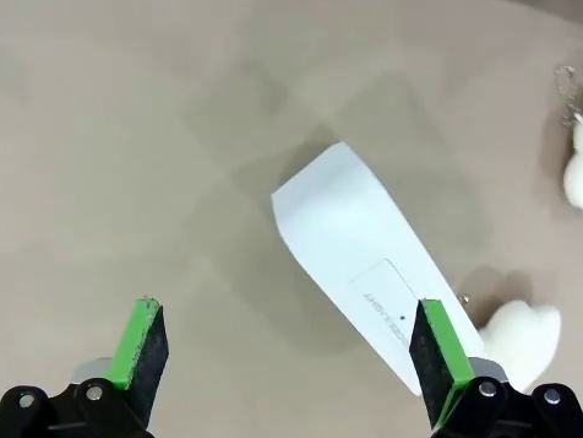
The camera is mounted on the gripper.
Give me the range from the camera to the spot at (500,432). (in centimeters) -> 9 cm
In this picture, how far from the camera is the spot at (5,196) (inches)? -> 9 in
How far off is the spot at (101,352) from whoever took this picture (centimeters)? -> 27 cm
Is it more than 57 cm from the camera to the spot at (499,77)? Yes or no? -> no
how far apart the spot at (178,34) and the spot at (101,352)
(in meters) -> 0.20 m
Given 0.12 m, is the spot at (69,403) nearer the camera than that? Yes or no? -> yes
